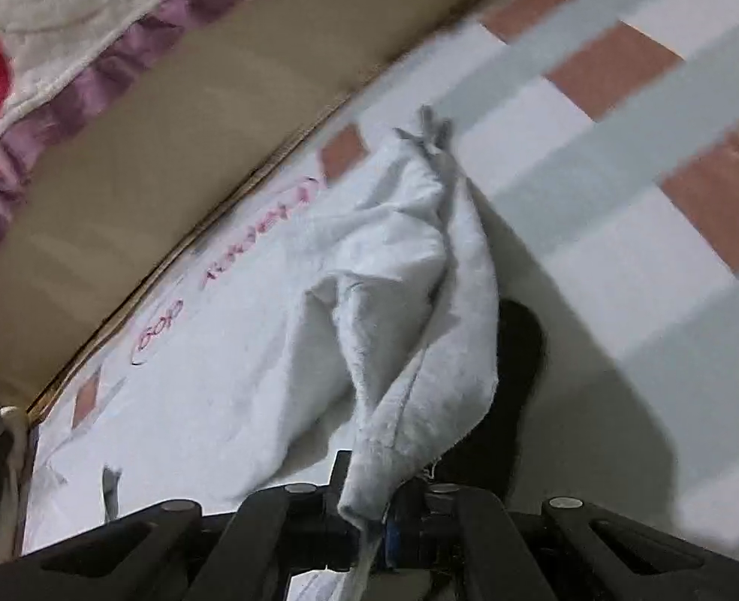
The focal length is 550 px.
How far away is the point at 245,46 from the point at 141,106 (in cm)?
11.7

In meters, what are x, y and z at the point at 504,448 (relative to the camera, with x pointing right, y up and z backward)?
(0.056, -0.061, -0.223)

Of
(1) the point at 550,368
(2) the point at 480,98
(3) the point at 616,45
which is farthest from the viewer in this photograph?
(2) the point at 480,98

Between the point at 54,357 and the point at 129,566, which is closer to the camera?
the point at 129,566

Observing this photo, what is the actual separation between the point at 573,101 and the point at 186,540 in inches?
12.17

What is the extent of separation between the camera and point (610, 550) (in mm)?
76

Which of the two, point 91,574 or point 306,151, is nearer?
point 91,574

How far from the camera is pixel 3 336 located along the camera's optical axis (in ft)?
2.162

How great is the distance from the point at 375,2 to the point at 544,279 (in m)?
0.332

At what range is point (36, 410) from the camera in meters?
0.742

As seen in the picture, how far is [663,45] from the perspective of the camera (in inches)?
10.72

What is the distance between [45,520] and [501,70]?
639mm

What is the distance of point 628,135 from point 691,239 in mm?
79

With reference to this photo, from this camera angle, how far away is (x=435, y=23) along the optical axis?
470 mm

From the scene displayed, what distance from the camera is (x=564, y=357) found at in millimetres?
226

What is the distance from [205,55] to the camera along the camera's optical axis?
463 mm

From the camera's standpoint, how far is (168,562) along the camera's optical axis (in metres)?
0.071

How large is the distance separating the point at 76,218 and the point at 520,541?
2.011ft

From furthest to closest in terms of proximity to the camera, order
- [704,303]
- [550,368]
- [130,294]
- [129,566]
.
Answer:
[130,294]
[550,368]
[704,303]
[129,566]

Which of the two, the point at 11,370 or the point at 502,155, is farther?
the point at 11,370

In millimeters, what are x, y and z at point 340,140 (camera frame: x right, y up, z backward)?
(-25, 139, -469)

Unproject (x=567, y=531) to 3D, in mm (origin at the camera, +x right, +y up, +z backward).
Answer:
(31, -35, -77)

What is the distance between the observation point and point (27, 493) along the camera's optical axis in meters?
0.615
